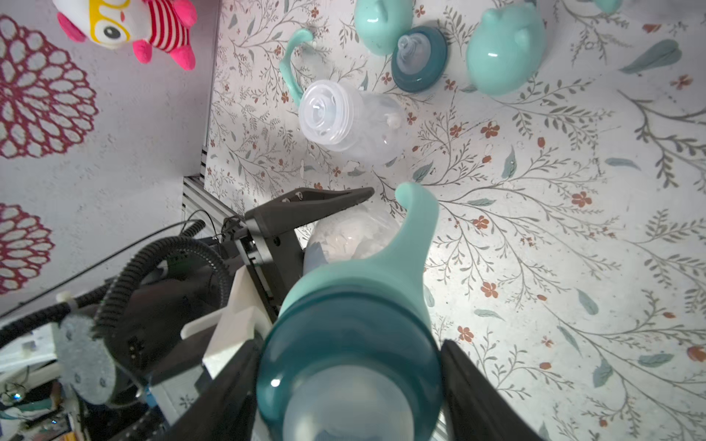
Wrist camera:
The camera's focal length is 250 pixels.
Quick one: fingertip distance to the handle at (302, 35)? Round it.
42 centimeters
